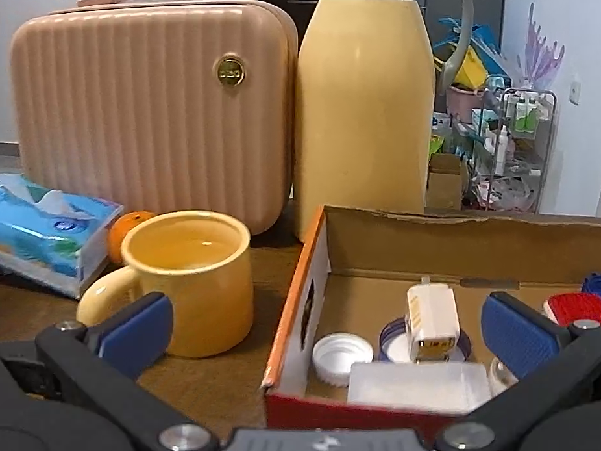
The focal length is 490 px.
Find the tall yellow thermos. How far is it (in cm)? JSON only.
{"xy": [366, 101], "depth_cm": 43.1}
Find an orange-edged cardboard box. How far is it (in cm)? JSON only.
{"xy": [486, 240], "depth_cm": 41.8}
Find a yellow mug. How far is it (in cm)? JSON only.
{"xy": [194, 283], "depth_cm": 30.6}
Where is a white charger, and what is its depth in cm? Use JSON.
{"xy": [431, 315], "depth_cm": 31.4}
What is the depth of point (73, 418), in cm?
5.7
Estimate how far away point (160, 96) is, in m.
0.431
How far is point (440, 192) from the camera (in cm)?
214.0
